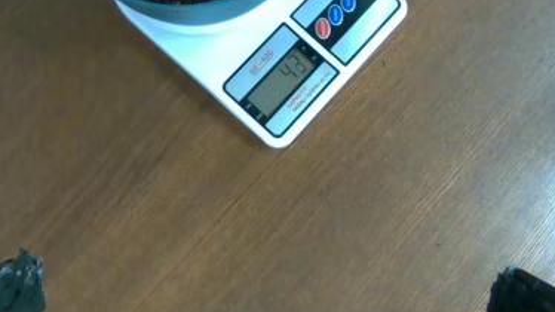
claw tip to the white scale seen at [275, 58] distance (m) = 0.267
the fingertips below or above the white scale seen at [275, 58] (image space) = below
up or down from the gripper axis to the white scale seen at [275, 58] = down
